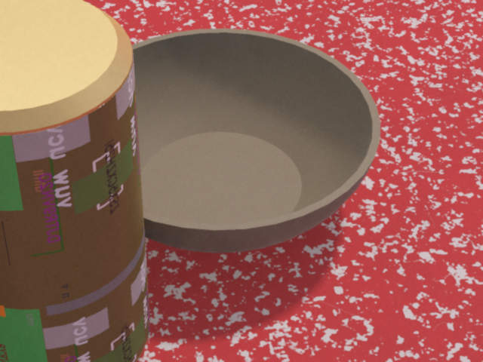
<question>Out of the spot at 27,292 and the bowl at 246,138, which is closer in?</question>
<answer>The spot at 27,292</answer>
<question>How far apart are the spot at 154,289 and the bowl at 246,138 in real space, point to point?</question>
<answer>8.9 centimetres</answer>
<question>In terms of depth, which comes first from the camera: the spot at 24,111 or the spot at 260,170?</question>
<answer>The spot at 24,111</answer>
